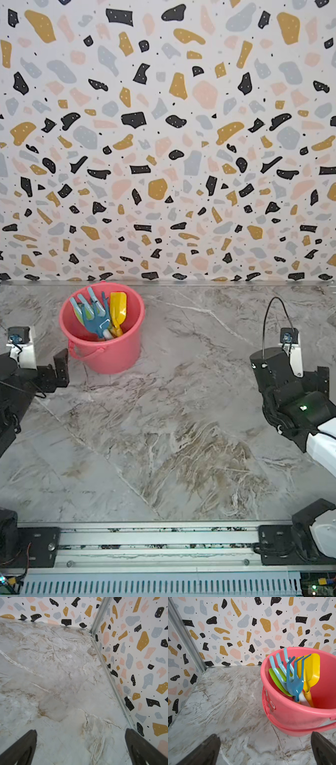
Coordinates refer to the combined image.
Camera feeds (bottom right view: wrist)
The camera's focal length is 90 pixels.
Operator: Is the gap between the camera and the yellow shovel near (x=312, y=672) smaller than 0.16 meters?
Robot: No
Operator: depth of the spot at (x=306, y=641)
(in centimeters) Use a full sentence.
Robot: From the lens, the spot at (x=306, y=641) is about 44.7 centimeters away.
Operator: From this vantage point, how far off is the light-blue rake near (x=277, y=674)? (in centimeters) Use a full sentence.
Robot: The depth of the light-blue rake near (x=277, y=674) is 22.8 centimeters.
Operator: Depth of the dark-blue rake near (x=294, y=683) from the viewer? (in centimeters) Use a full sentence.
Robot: From the viewpoint of this photo, the dark-blue rake near (x=294, y=683) is 21.0 centimeters away.
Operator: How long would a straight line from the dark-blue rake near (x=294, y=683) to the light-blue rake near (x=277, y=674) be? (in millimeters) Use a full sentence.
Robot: Between the dark-blue rake near (x=294, y=683) and the light-blue rake near (x=277, y=674), the distance is 45 millimeters.
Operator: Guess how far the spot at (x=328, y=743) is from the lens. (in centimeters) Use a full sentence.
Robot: Relative to the camera, the spot at (x=328, y=743) sits at a depth of 6.4 centimeters.
